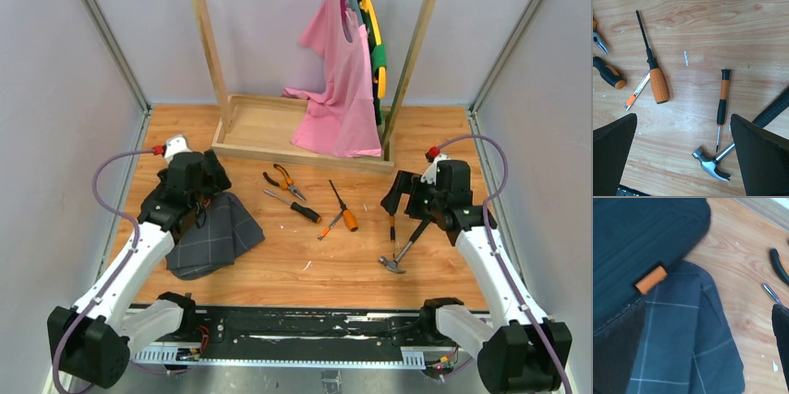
Would the gripper have to move left or right to meet the grey checked cloth near [689, 362]? Tell me briefly. Going by the photo, left.
For alignment with the black case near [606, 251], what lateral step should the arm take? Tell me briefly. Something like 111 mm to the left.
gripper pushed 40 mm where it points... still short of the grey checked cloth near [689, 362]? Reply YES or NO. NO
Is the gripper going to be short of the black case near [606, 251] even after moving 40 mm in the direction it points? Reply YES or NO. YES
